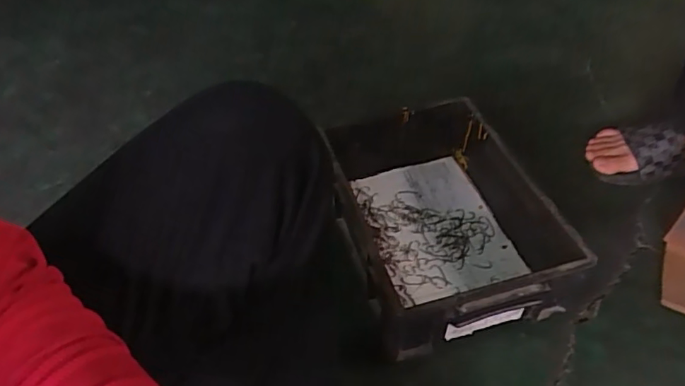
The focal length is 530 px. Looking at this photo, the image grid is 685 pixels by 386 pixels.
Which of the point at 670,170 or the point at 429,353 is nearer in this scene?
the point at 429,353

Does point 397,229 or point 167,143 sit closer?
point 167,143

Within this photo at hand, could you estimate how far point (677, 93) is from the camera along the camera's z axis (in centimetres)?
82.4

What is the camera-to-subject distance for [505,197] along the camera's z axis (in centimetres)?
76.4

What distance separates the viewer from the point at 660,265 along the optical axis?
766mm

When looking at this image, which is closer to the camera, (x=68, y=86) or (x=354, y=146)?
(x=354, y=146)

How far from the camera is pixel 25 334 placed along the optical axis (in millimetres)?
246

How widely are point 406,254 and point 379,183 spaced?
139 millimetres

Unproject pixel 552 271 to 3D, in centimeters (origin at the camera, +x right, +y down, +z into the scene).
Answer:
(23.7, 8.9, 60.5)

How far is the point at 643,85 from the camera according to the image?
1039 mm

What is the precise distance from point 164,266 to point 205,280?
2.6cm

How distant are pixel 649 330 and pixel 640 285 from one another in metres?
0.069

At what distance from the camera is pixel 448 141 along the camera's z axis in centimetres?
85.3

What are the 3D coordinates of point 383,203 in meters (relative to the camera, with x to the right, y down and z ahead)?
(0.063, 0.016, 0.819)

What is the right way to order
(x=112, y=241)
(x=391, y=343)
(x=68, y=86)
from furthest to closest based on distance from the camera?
(x=68, y=86), (x=391, y=343), (x=112, y=241)

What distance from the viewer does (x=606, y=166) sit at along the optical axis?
877 millimetres

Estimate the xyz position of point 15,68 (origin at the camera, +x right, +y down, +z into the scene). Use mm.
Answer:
(-647, -247, 1035)

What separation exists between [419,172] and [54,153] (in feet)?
1.947

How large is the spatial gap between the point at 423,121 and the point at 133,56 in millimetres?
815

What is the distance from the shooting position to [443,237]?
78.4 centimetres

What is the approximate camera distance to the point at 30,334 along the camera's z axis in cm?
24.7

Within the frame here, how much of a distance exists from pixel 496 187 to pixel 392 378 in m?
0.321

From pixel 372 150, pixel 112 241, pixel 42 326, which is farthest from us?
pixel 372 150
